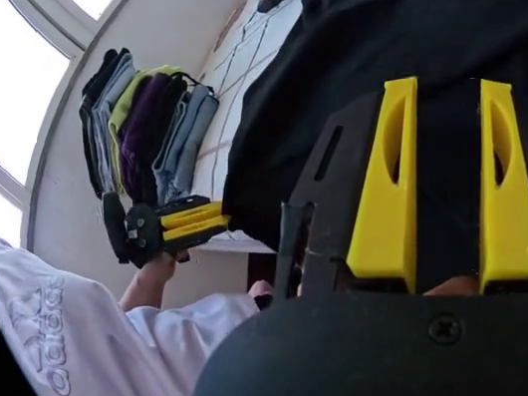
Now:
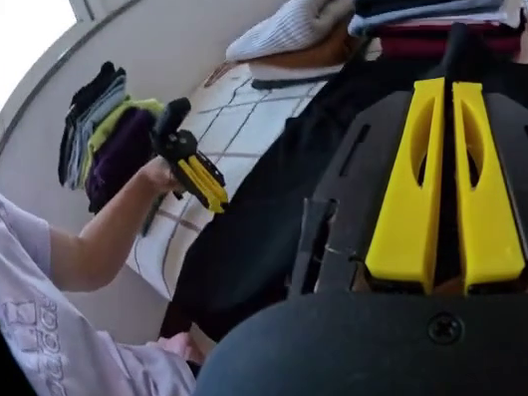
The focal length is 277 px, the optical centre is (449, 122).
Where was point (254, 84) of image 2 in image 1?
[260, 7]
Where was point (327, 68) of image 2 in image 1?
out of view
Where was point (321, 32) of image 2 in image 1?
out of view
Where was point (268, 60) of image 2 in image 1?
out of view
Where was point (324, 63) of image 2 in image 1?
out of view
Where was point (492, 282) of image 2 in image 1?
on the gripper
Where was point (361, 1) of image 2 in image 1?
out of view
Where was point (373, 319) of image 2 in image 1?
on the gripper
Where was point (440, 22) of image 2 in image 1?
out of view
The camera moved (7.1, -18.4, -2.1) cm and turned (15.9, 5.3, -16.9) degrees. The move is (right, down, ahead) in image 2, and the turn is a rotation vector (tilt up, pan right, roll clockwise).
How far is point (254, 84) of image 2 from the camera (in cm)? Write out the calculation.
In image 1: (260, 7)
Lens distortion: too large to triangulate
Depth ≈ 70.9 cm
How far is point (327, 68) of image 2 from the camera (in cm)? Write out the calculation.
In image 1: out of view, so can't triangulate
Depth ≈ 64.6 cm
